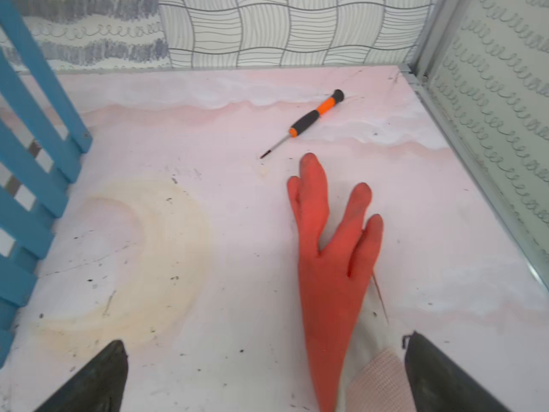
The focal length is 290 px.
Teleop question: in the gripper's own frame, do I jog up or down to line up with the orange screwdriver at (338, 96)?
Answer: up
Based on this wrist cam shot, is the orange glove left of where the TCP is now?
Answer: no
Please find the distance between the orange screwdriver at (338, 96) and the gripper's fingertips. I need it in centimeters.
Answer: 31.9
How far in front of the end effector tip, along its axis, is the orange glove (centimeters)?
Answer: 9.7
